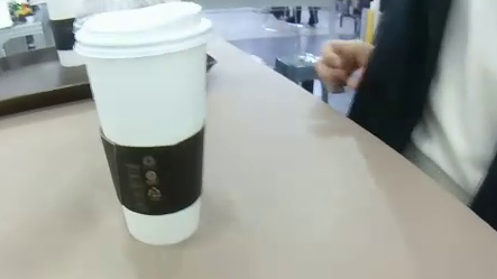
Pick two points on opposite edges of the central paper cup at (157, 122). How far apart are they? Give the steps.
Real size ≈ 7.2 cm
Edges: (99, 120), (206, 124)
Apparent size = √((206 - 99)² + (124 - 120)²) = 107 px
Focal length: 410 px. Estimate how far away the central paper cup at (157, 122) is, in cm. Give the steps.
Depth = focal length × real size / apparent size = 410 × 7.2 / 107 = 27.6 cm
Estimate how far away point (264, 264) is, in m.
0.288
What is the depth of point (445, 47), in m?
0.360
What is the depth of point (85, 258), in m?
0.304
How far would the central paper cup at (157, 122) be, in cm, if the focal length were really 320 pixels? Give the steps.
Depth = focal length × real size / apparent size = 320 × 7.2 / 107 = 21.5 cm
